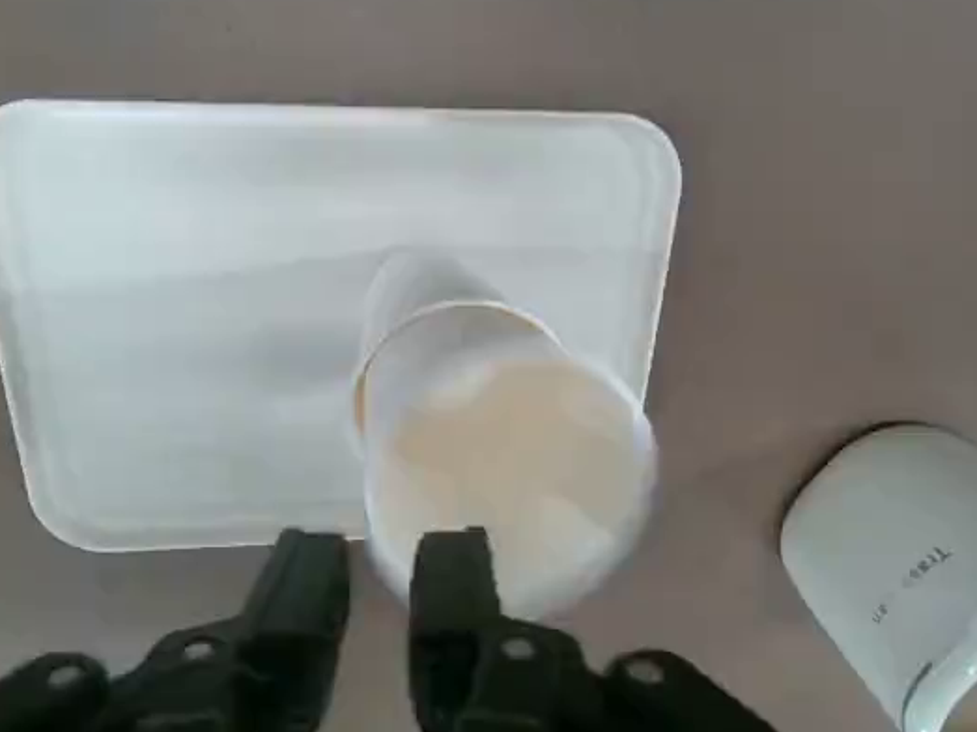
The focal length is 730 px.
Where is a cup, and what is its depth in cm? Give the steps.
Pixel: (903, 534)
Edge pixels: (901, 426), (901, 729)
Size in the image = 729 − 426 = 303 px
True size ≈ 15.3 cm
Depth = focal length × true size / size in the image = 730 × 15.3 / 303 = 36.9 cm
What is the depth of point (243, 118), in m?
0.296
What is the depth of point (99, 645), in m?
0.394
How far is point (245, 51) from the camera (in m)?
0.290
